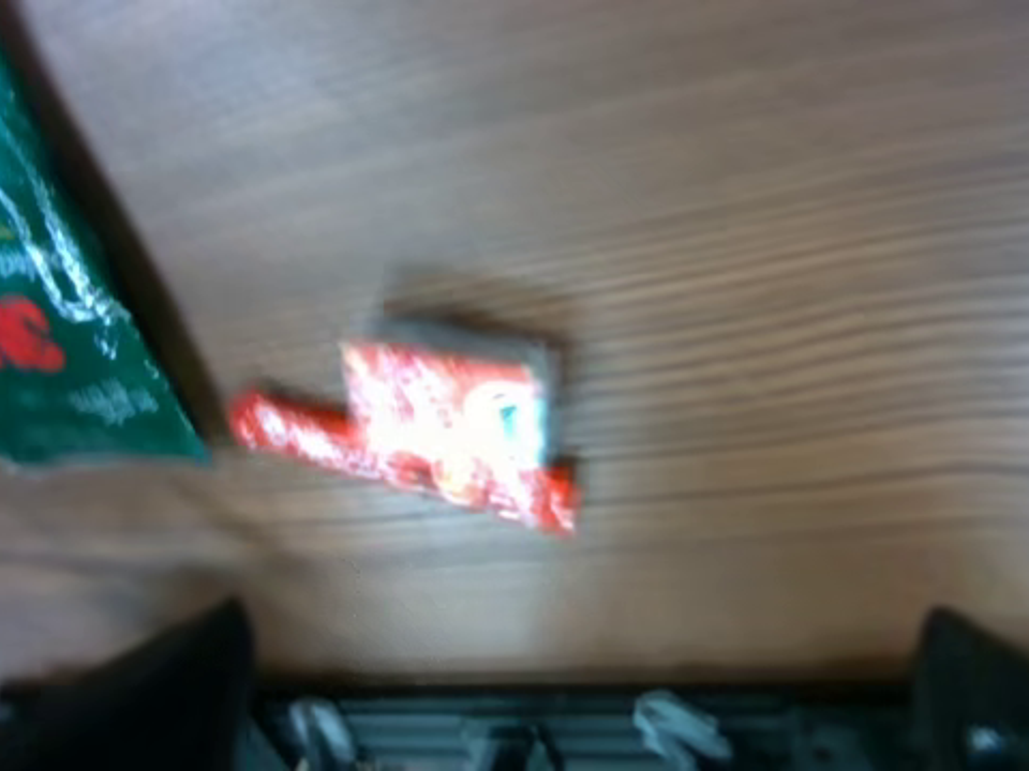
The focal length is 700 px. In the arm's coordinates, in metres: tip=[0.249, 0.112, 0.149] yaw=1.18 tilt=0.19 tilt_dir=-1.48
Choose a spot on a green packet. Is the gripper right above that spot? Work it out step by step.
Green packet: pixel (24, 339)
Where the gripper would land: (670, 250)
Error right in the image ≈ -0.265 m
Error up in the image ≈ -0.052 m
Image right, in the arm's axes = (cos(yaw), sin(yaw)) = (cos(1.18), sin(1.18)) = (0.381, 0.925)
Image up, in the arm's axes = (-sin(yaw), cos(yaw)) = (-0.925, 0.381)
Move = error right × image right + error up × image up = -0.265 × (0.381, 0.925) + (-0.052) × (-0.925, 0.381) = (-0.053, -0.265) m
Target = tip + move = (0.249, 0.112) + (-0.053, -0.265) = (0.196, -0.153) m
Distance to move = √((-0.053)² + (-0.265)²) = 0.270 m
Lined up (within 0.02 m)? 0.270 ≥ 0.02, so no
